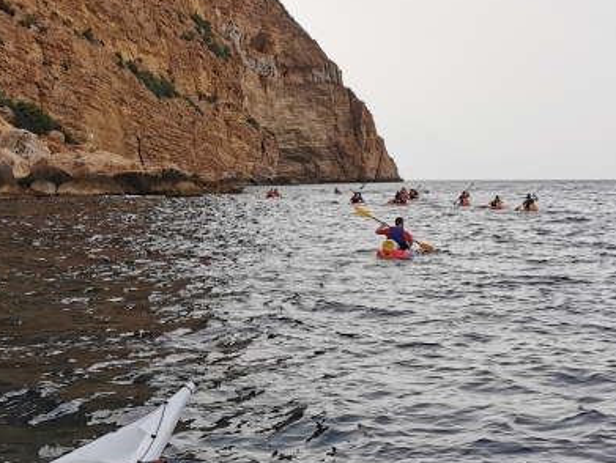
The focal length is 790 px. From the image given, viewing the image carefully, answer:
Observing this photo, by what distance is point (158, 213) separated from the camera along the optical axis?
31.5 metres

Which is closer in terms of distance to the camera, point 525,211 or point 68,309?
point 68,309

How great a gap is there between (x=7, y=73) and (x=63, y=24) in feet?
22.6

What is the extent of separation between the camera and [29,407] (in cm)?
712

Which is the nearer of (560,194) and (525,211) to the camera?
(525,211)

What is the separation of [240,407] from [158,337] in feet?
9.45

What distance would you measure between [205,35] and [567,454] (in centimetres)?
6423

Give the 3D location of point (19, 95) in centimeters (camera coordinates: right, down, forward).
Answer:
(-1540, -729, 4027)

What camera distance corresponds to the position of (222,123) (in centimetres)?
6519

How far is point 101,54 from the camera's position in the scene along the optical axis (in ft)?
157

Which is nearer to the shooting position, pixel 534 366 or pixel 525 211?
pixel 534 366

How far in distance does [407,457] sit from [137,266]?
34.2ft

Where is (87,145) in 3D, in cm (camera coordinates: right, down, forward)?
(-1231, -479, 4255)

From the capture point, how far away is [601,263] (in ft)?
67.4

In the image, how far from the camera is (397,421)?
304 inches

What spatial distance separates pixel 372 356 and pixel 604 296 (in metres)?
7.00

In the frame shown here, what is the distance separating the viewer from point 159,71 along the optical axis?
5615cm

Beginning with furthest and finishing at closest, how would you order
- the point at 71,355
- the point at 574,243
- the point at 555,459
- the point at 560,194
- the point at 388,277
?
the point at 560,194
the point at 574,243
the point at 388,277
the point at 71,355
the point at 555,459

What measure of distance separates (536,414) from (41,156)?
99.9ft

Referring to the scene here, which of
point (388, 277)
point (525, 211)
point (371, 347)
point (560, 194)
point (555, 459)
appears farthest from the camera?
point (560, 194)

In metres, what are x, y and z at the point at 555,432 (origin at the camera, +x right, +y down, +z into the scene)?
(2.23, 1.83, 7.59)

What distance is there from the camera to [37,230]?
21.0 m

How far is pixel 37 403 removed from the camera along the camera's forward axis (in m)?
7.23
